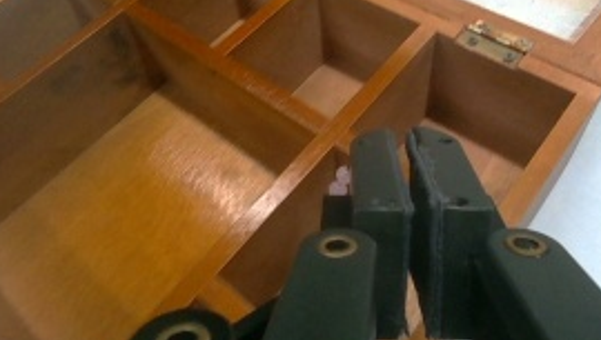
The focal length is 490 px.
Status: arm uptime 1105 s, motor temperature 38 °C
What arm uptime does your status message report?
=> The reported arm uptime is 1105 s.
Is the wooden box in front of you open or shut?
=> The wooden box is open, so its compartments can be seen.
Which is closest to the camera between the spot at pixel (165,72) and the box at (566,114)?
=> the box at (566,114)
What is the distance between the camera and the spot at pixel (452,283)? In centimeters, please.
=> roughly 7.5 cm
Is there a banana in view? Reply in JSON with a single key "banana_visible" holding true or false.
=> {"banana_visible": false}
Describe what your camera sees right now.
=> I'm looking down into a wooden box divided into several compartments, with a metal hinge on its edge. My dark gripper fingers are in the foreground, and something small and pale pink is partly visible beside them. A pale surface shows at the right side of the view.
